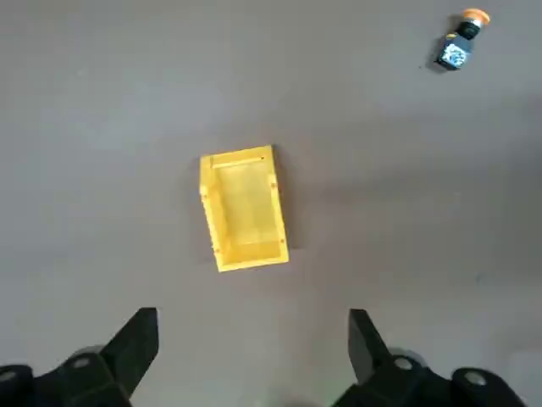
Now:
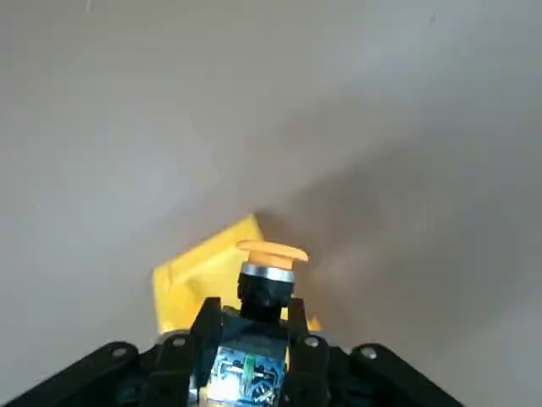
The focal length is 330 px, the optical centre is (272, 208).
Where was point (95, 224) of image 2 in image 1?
[163, 129]
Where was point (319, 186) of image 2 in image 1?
[306, 153]
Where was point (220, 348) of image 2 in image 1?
moved
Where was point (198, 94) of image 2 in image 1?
[253, 71]
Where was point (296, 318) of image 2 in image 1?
on the gripper
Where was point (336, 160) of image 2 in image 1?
[321, 140]
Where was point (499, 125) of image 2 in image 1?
[424, 152]
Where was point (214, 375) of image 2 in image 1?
moved
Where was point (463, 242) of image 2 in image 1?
[380, 216]
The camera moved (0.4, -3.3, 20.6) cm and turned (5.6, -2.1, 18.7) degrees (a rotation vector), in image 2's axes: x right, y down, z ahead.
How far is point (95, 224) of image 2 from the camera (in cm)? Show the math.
In image 1: (163, 129)
Lens distortion: small
With the camera's turn undone = (163, 129) rotated by (-5.6, 2.1, -18.7) degrees = (164, 199)
Shift in x = 164 − 95 = 69 px
Pixels from centre = 164 − 272 = -108 px
Depth = (focal length × move right − pixels from centre × move ahead) / shift = (330 × 0.4 − (-108) × 20.6) / 69 = (132 − (-2224.8)) / 69 = 2356.8 / 69 = 34.2 cm
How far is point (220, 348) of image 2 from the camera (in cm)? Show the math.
In image 1: it moved, so can't triangulate
Depth by eye ≈ 14.4 cm
